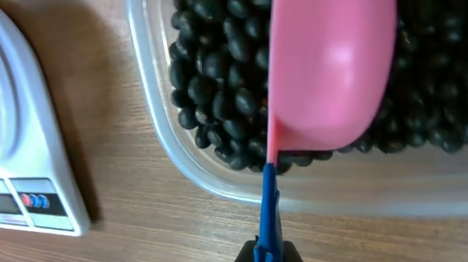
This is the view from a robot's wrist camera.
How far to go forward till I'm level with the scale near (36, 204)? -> 5.9 in
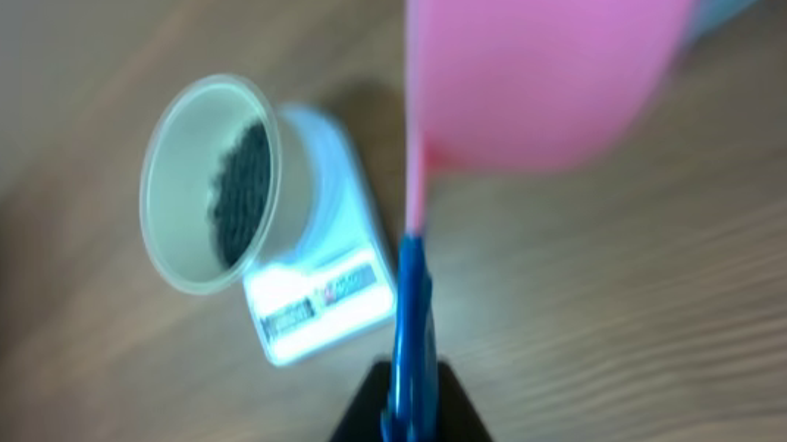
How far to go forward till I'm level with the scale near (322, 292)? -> 10.4 in
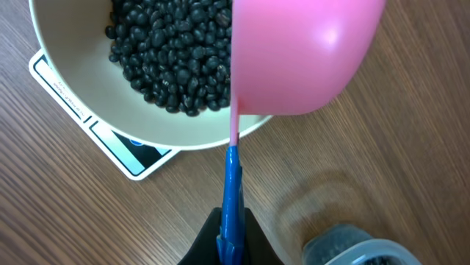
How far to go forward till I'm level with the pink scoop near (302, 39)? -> 0.4 in
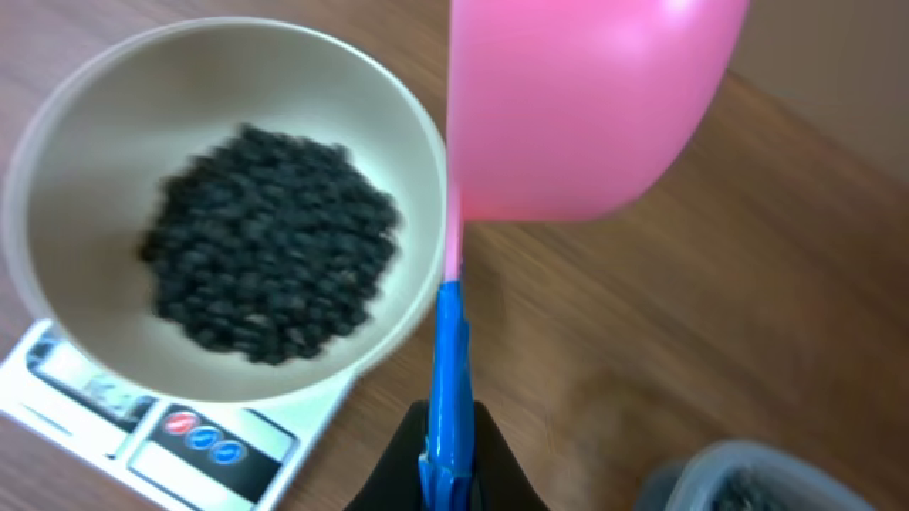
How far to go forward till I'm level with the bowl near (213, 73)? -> 6.3 in
